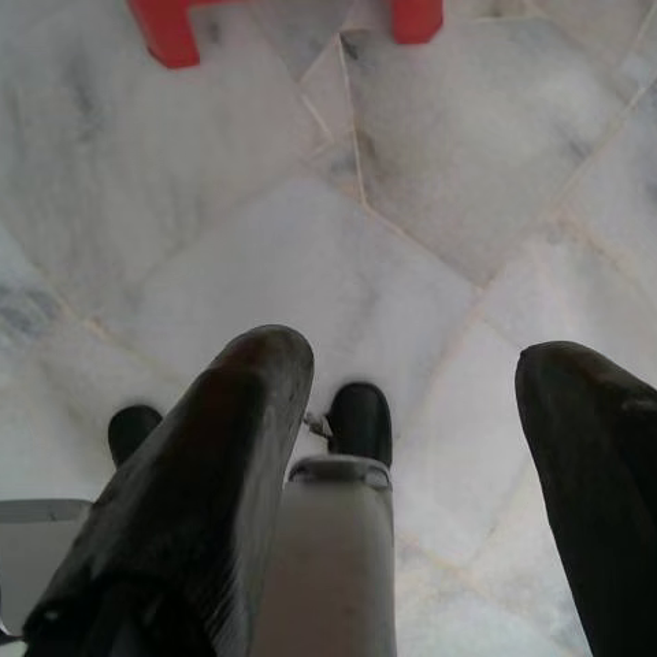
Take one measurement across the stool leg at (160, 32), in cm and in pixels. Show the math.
True size ≈ 5.4 cm
Edge pixels: (143, 35), (191, 28)
Size in pixels = √((191 - 143)² + (35 - 28)²) = 49 px
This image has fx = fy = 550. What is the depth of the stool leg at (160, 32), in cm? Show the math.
Depth = focal length × true size / size in pixels = 550 × 5.4 / 49 = 60.6 cm
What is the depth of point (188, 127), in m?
0.647
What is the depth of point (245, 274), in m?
0.648
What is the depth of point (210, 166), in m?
0.647
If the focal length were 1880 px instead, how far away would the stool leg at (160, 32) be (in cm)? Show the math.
Depth = focal length × true size / size in pixels = 1880 × 5.4 / 49 = 207.2 cm
